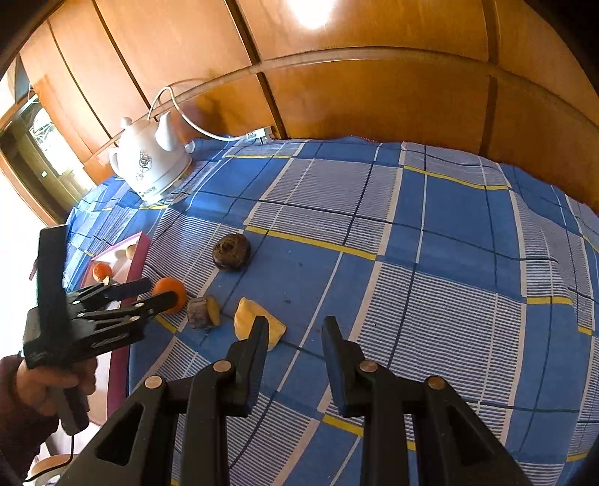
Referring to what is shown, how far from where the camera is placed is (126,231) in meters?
0.40

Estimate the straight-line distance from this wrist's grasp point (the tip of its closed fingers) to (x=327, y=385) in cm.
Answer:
8.0

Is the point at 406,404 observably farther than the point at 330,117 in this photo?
No

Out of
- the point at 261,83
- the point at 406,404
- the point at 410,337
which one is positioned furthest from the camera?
the point at 261,83

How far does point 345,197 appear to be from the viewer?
10.82 inches

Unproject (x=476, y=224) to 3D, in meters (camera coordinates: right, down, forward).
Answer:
(0.211, -0.043, 0.204)

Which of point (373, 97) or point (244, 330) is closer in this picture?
point (244, 330)

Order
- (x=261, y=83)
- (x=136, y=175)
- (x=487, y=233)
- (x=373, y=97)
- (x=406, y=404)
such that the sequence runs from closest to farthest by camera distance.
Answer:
(x=406, y=404) < (x=487, y=233) < (x=373, y=97) < (x=261, y=83) < (x=136, y=175)

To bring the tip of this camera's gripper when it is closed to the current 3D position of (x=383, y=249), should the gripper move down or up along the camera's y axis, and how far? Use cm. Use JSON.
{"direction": "up", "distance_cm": 4.9}

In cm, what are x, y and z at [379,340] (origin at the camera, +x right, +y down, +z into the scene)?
(7.2, 6.7, 17.7)

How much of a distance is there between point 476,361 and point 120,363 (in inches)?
14.78

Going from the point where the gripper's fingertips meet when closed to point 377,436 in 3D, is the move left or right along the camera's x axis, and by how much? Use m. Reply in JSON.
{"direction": "right", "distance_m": 0.021}

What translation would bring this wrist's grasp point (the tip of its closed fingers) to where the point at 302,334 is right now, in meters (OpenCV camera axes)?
(0.006, 0.029, 0.069)

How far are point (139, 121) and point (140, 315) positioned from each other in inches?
16.31

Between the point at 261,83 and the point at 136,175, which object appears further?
the point at 136,175

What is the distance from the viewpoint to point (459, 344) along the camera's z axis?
0.498 ft

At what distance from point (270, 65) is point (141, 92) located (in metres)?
0.41

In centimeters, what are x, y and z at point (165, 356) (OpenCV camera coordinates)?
(-14.5, 10.8, 21.4)

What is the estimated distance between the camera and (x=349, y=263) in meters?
0.23

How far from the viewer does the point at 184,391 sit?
0.07 meters

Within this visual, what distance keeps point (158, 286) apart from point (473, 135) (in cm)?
49.7

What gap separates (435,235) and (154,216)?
45.7 cm

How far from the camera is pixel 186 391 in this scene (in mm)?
67

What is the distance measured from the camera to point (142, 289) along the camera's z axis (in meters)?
0.23

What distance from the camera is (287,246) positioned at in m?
0.26

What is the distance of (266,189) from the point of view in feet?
1.06

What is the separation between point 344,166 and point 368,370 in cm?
29.6
